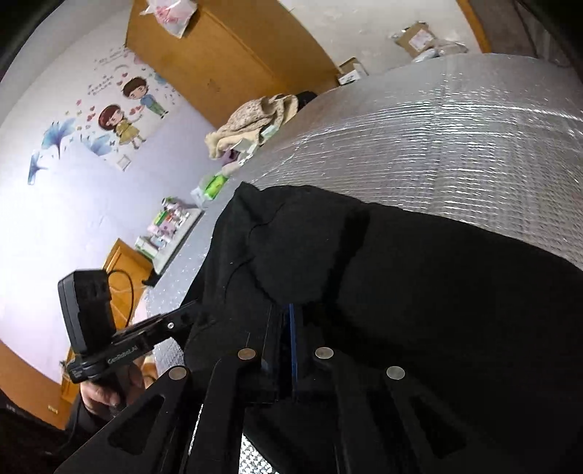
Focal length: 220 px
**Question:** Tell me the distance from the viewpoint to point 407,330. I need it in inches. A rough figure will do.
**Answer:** about 4 inches

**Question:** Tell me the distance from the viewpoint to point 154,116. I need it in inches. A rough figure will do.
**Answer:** about 47 inches

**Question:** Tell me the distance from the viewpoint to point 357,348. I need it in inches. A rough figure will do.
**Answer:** about 4 inches

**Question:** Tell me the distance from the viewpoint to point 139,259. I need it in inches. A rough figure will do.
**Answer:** about 46 inches

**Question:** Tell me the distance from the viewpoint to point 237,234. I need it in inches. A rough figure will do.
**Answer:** about 8 inches

